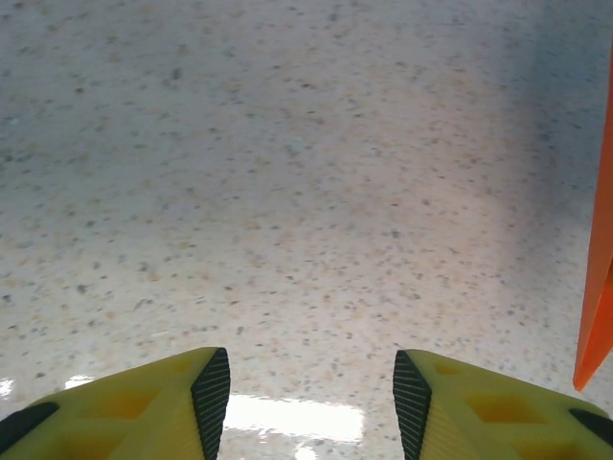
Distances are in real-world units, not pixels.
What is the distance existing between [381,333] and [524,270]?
106mm

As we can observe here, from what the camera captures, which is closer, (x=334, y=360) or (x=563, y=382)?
(x=334, y=360)

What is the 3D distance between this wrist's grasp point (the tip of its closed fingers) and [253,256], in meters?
0.098

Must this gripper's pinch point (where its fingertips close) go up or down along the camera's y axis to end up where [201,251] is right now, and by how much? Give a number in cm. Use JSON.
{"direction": "up", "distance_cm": 2.4}

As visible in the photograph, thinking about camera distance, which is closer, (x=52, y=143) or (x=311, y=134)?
(x=52, y=143)

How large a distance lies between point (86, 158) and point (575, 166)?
287mm

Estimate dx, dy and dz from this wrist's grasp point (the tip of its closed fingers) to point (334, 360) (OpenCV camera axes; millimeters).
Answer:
(14, 36, 107)

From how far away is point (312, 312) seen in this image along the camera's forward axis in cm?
19.5

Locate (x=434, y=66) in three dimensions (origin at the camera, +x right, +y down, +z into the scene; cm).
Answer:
(7.3, -9.2, 21.0)

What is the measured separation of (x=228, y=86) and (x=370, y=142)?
78 millimetres

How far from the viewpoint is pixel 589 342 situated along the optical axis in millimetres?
187

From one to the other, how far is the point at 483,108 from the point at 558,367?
179mm

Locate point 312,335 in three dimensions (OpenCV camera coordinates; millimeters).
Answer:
(3, 56, 196)

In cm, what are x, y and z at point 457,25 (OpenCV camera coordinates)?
(8.7, -11.8, 21.4)

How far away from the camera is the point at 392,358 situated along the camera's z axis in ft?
0.689

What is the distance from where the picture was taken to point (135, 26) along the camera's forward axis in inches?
6.50

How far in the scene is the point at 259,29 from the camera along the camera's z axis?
0.594ft

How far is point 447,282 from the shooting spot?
21.9 centimetres

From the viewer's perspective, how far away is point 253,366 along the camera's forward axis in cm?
18.7

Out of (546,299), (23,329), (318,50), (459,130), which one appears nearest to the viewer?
(23,329)

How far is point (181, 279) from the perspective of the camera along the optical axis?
175 millimetres

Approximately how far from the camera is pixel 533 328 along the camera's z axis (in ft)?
0.787

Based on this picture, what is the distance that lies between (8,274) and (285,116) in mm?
141

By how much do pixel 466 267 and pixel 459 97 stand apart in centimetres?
10.0

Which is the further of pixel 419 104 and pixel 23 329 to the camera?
pixel 419 104

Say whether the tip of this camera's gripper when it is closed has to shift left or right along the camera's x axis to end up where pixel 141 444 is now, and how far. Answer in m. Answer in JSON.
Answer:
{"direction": "left", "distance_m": 0.025}

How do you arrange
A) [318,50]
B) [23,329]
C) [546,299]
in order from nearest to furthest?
[23,329], [318,50], [546,299]
